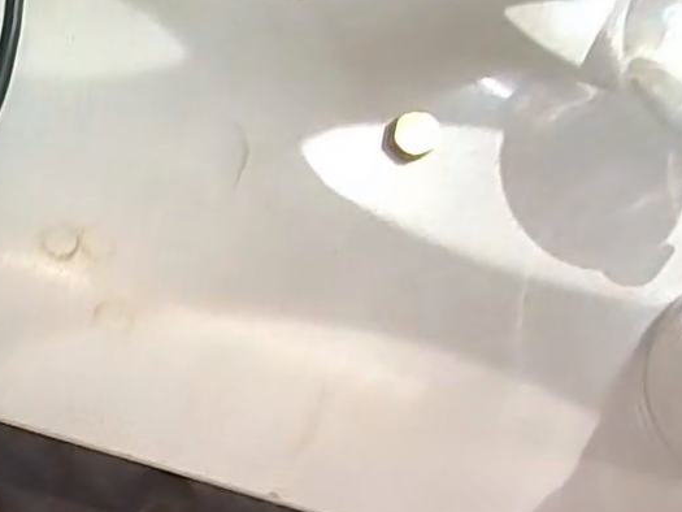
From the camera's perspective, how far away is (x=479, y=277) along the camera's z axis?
46.1 centimetres

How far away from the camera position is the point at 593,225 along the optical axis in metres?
0.482

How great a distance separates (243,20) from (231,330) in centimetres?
16.2

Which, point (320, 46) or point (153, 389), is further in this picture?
point (320, 46)

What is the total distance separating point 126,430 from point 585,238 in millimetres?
263

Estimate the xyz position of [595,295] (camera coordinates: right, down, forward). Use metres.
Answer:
(0.126, 0.023, 0.473)

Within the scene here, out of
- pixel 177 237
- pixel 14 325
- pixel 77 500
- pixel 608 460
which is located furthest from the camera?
pixel 77 500

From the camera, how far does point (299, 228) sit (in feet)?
1.425

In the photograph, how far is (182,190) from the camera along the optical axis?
0.418 m

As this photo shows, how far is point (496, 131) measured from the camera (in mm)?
468

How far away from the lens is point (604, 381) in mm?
470

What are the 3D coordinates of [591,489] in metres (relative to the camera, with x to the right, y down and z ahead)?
(0.123, 0.122, 0.461)

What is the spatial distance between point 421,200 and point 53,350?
0.206 m

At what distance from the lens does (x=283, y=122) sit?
0.441 meters

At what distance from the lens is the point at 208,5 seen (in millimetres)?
429

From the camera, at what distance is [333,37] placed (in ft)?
1.482

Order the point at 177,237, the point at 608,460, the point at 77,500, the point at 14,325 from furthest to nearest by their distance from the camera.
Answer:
the point at 77,500 → the point at 608,460 → the point at 177,237 → the point at 14,325

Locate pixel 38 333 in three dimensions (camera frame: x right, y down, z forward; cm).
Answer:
(-15.0, 3.8, 38.3)

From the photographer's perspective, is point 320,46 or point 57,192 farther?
point 320,46

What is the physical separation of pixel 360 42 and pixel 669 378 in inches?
9.65

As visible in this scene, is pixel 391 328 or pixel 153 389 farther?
pixel 391 328

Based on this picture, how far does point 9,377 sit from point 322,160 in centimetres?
19.7

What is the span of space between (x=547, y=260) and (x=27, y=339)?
0.905ft
